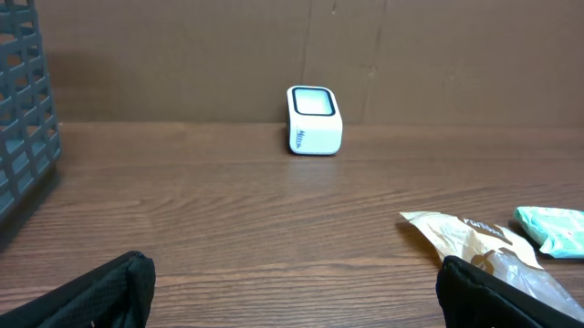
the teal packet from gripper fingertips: 414 mm.
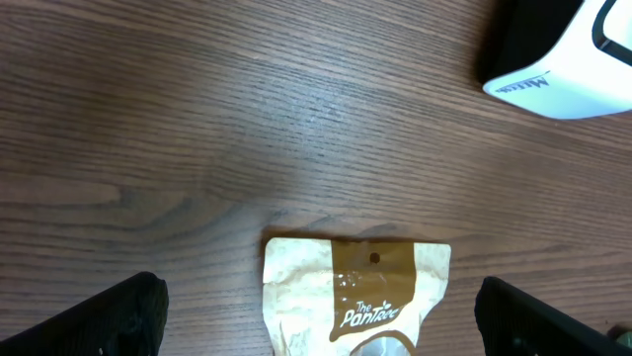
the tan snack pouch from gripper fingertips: 120 mm.
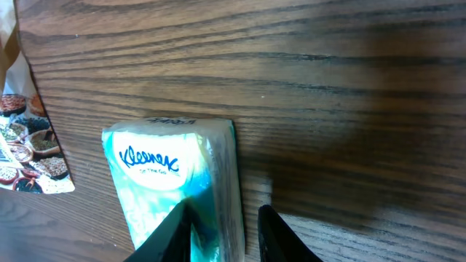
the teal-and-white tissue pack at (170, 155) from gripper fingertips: 35 mm.
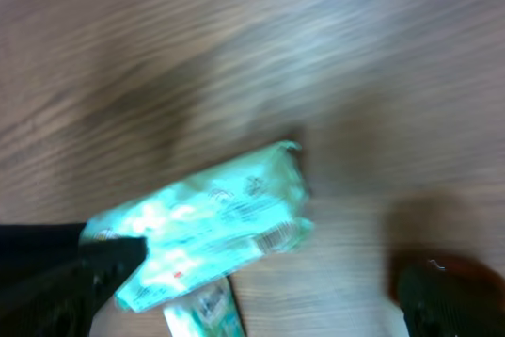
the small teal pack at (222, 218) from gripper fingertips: 63 mm.
